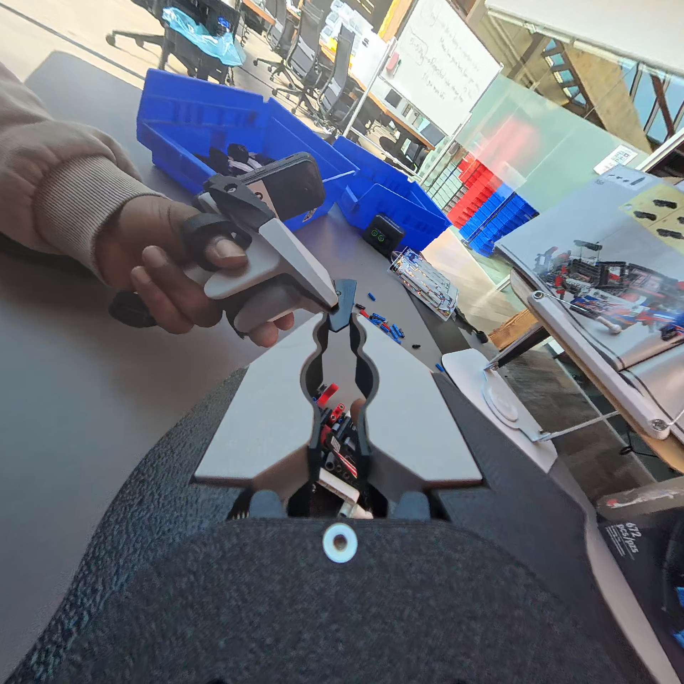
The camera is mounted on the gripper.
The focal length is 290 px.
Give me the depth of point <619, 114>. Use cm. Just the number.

340.0

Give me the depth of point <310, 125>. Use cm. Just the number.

386.8

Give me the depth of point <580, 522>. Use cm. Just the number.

39.9

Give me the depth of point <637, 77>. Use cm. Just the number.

329.3

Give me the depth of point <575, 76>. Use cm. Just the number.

372.0

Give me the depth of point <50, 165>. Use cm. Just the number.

18.4

